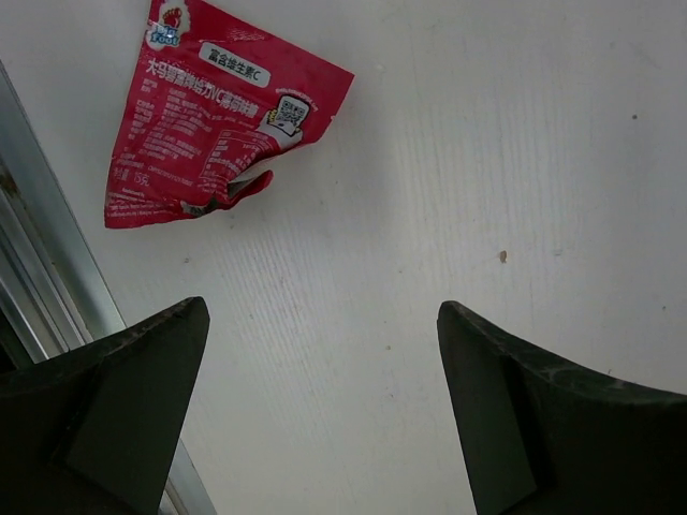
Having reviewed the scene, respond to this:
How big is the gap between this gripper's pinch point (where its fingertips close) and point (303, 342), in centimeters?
9.5

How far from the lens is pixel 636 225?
21.8 centimetres

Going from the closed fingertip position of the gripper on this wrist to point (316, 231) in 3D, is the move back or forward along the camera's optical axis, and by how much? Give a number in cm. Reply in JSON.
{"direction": "forward", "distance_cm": 6.6}

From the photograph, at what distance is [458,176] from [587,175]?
0.065 metres

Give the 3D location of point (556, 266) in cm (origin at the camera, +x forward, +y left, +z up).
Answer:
(22.5, -11.9, -0.3)

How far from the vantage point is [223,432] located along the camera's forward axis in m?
0.260

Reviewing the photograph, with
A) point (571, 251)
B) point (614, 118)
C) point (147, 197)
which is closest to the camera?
point (147, 197)

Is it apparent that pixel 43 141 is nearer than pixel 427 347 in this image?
Yes

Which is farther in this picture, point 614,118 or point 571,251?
point 571,251

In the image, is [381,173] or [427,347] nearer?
[381,173]

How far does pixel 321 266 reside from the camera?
22.2cm

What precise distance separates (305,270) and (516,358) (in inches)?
5.72

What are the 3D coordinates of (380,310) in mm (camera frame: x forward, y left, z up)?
(233, -25, -27)

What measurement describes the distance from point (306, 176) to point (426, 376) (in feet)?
0.445

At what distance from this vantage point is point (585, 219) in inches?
8.51

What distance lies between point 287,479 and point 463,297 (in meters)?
0.166

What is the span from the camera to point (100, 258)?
21.8 centimetres

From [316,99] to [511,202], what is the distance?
109mm

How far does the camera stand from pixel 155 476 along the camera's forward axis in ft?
0.362

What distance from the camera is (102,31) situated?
18.1cm

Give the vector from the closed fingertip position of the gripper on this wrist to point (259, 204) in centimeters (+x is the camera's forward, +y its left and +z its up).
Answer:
(6.0, 3.2, 4.5)

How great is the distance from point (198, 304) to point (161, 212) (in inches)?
2.17

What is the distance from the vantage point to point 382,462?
27.2 cm

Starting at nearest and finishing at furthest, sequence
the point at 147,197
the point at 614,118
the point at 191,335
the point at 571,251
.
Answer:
the point at 191,335, the point at 147,197, the point at 614,118, the point at 571,251

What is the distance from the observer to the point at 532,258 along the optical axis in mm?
223

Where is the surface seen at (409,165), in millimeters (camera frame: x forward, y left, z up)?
(205, -36, 47)

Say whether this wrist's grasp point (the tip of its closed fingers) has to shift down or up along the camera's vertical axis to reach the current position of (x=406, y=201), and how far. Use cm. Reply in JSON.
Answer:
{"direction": "up", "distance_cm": 4.7}
